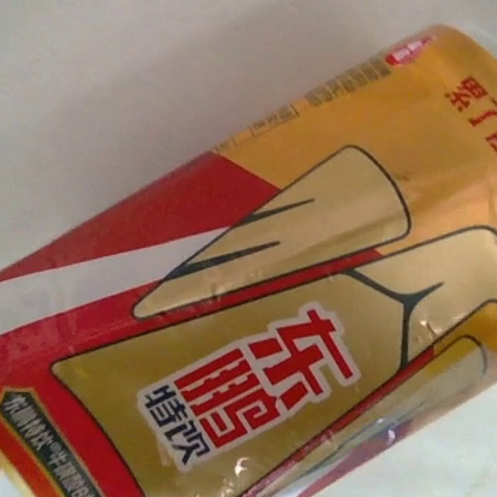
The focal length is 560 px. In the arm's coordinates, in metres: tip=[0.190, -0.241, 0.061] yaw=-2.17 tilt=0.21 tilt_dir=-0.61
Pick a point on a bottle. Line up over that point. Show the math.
Bottle: pixel (235, 334)
Spot straight below the gripper: (281, 406)
Gap right in the picture ≈ -0.006 m
Gap up in the picture ≈ 0.020 m
Picture right, in the arm's axes = (cos(yaw), sin(yaw)) = (cos(-2.17), sin(-2.17)) = (-0.564, -0.826)
Picture up, in the arm's axes = (-sin(yaw), cos(yaw)) = (0.826, -0.564)
Move = gap right × picture right + gap up × picture up = -0.006 × (-0.564, -0.826) + 0.020 × (0.826, -0.564) = (0.020, -0.006) m
Target = tip + move = (0.190, -0.241) + (0.020, -0.006) = (0.210, -0.247) m
Length of the move = √(0.020² + (-0.006)²) = 0.021 m
Lined up to begin with (within 0.02 m)? 0.021 ≥ 0.02, so no
